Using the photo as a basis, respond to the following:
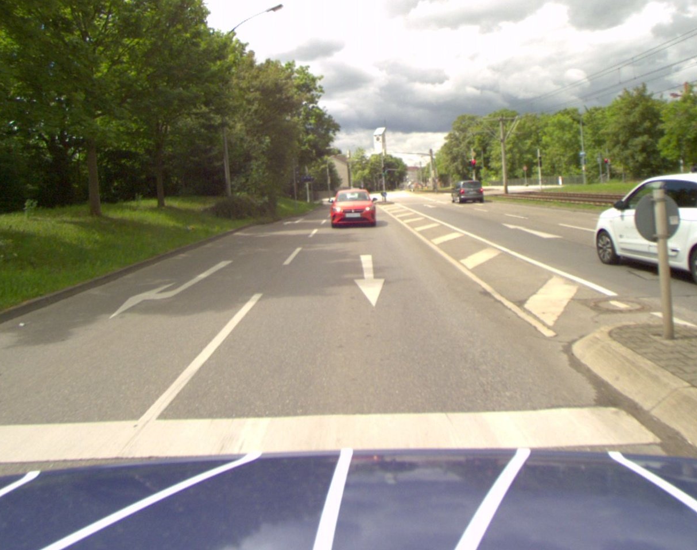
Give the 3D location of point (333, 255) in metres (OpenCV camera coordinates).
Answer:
(-0.39, -0.52, 12.80)

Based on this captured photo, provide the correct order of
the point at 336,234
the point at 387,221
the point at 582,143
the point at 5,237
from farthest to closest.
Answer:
the point at 582,143
the point at 387,221
the point at 336,234
the point at 5,237

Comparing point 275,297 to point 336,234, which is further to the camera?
point 336,234

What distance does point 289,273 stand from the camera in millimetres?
10424

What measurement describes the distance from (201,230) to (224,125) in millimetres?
5799

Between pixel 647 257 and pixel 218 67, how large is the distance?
18.5 metres

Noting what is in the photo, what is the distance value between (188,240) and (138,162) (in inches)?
929

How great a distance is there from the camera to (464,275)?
9425 mm

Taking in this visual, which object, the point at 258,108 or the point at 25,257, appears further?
the point at 258,108

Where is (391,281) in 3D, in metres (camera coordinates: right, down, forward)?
(0.72, 0.08, 9.14)

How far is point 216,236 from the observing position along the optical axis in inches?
686

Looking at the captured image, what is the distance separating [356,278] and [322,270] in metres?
1.33

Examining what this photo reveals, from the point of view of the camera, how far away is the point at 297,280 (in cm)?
963

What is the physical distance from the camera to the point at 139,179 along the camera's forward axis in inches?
1430

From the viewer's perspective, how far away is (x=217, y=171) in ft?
84.9

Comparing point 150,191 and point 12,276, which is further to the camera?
point 150,191

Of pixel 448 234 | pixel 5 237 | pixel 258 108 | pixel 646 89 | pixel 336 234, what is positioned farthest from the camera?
pixel 646 89

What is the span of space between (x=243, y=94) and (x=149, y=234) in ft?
43.5

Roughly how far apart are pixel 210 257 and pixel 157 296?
16.0ft

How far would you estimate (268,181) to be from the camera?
25.9 metres

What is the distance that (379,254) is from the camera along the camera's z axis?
12637 millimetres

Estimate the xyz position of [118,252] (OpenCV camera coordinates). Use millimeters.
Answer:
(-5584, -608, 12692)

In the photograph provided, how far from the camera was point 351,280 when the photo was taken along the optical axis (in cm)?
939
